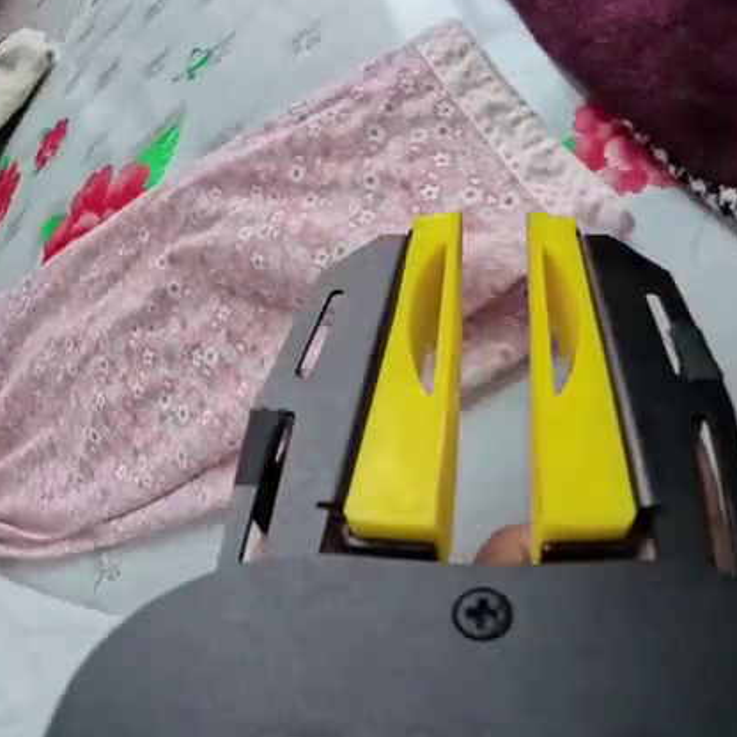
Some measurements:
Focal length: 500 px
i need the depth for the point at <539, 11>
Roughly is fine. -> Somewhere near 10in.
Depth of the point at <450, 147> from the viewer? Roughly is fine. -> I'd estimate 11in.
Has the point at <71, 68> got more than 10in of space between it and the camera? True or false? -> True.
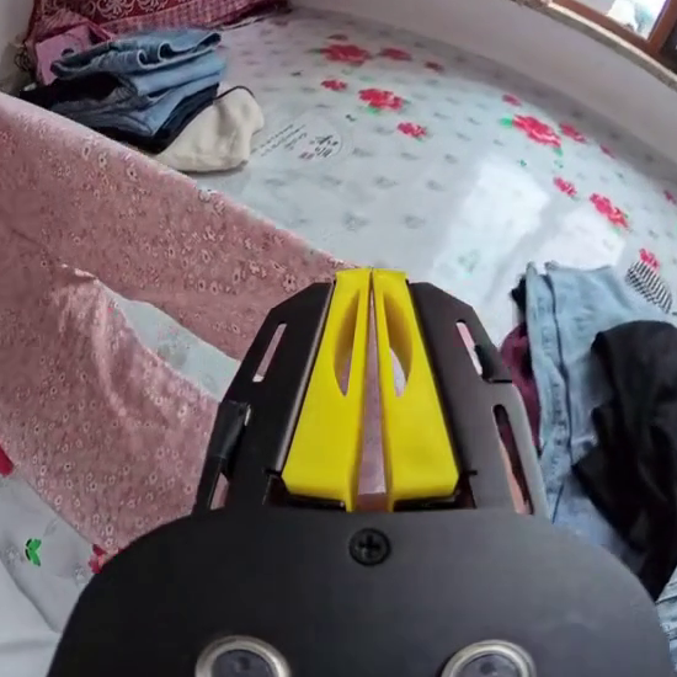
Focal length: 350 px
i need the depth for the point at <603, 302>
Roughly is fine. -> Somewhere near 20in.
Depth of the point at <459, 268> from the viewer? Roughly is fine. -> I'd estimate 24in.
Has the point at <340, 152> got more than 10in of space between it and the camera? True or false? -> True.
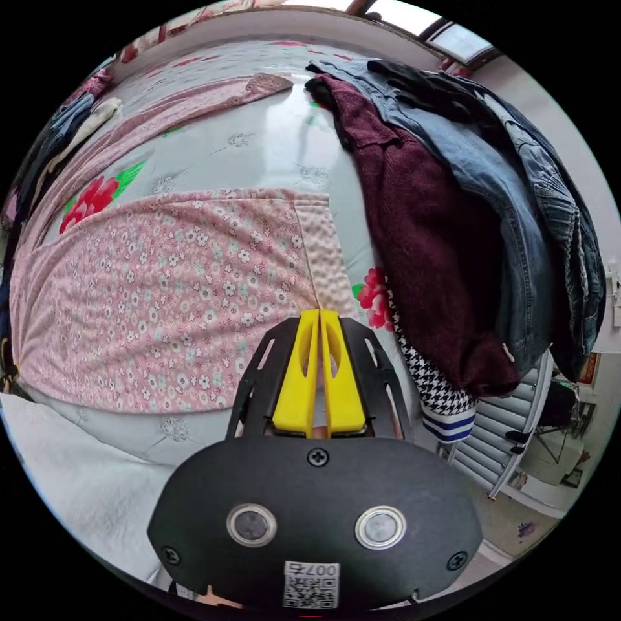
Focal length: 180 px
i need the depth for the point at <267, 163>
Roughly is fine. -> Somewhere near 7in.
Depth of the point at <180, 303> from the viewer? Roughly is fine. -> I'd estimate 6in.
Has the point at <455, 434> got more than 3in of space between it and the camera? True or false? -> True.
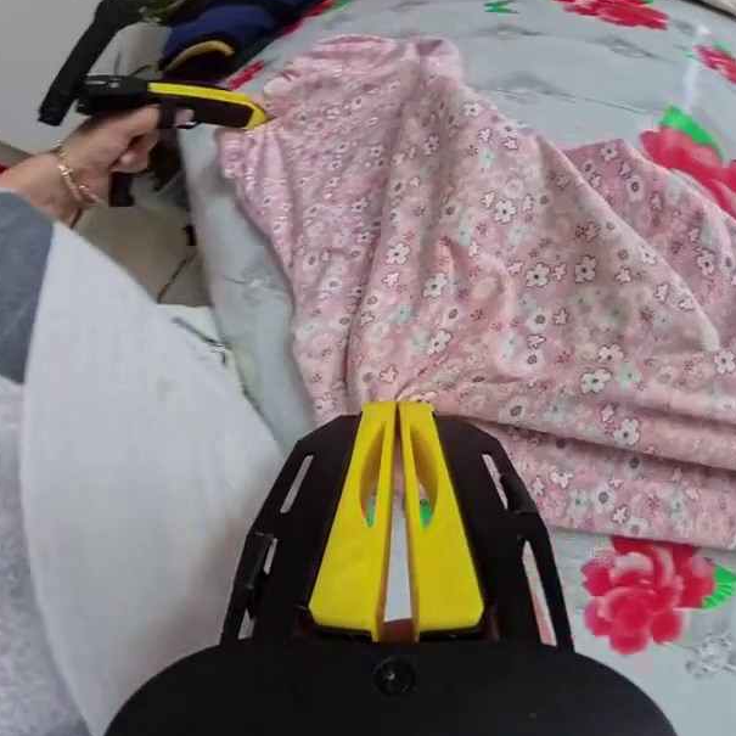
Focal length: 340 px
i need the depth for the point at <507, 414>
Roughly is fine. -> Somewhere near 5in.
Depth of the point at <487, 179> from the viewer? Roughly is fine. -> I'd estimate 7in.
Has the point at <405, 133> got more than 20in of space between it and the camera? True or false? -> False.
